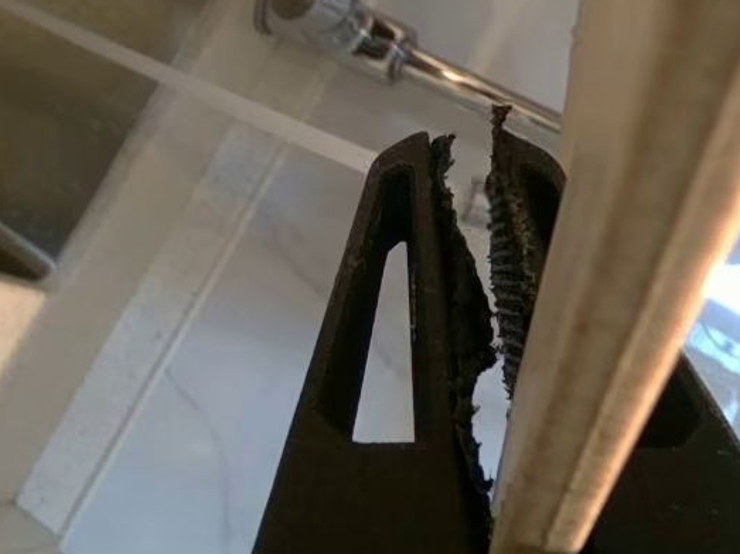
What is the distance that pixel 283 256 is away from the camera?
661 millimetres

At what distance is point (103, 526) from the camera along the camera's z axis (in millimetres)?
660

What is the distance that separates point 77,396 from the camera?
66.4cm

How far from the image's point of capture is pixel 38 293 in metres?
0.570

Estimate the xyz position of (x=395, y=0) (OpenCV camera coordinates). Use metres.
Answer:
(0.018, -0.207, 0.672)

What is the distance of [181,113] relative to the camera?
0.611 m

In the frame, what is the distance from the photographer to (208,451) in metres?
0.653

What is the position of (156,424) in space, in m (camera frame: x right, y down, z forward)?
(-0.152, 0.104, 0.663)

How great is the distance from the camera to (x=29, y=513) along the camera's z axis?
65.9 cm

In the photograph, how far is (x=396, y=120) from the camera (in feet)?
2.142

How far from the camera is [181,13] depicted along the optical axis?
596mm

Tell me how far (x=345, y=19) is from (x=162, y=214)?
19.4 centimetres

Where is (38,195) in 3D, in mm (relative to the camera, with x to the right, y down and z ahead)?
(-216, -53, 596)
